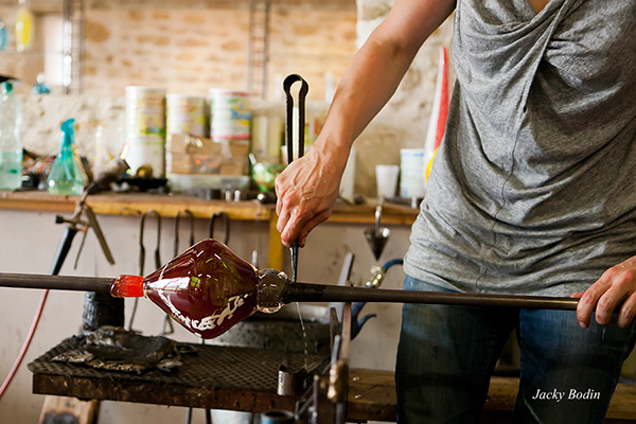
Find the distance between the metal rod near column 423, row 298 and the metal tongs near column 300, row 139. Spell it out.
thirty-five centimetres
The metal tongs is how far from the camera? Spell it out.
one hundred seventy-seven centimetres
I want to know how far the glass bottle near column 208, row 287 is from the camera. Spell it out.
one hundred sixty-five centimetres
